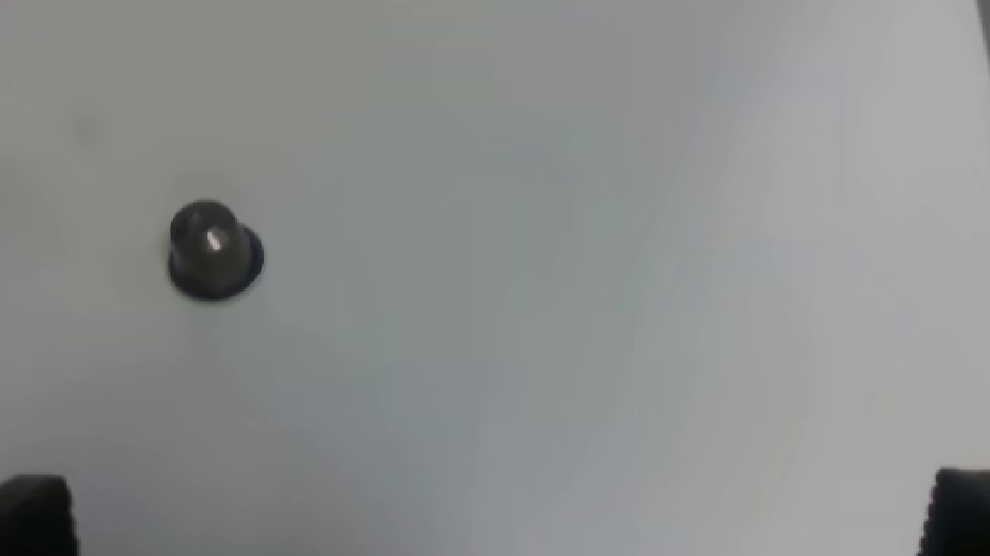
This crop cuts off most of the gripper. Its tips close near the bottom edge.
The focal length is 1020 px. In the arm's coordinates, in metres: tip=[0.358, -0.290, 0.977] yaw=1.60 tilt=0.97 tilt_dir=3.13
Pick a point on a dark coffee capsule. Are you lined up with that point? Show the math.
Dark coffee capsule: pixel (214, 254)
Spot straight below the gripper: below the image
Gap right in the image ≈ -0.084 m
Gap up in the image ≈ 0.176 m
Image right, in the arm's axes = (cos(yaw), sin(yaw)) = (cos(1.60), sin(1.60)) = (-0.029, 1.000)
Image up, in the arm's axes = (-sin(yaw), cos(yaw)) = (-1.000, -0.029)
Move = gap right · image right + gap up · image up = -0.084 · (-0.029, 1.000) + 0.176 · (-1.000, -0.029) = (-0.174, -0.089) m
Goal = tip + move = (0.358, -0.290) + (-0.174, -0.089) = (0.184, -0.379) m
Length of the move = √((-0.174)² + (-0.089)²) = 0.195 m
Lined up (within 0.02 m)? 0.195 ≥ 0.02, so no
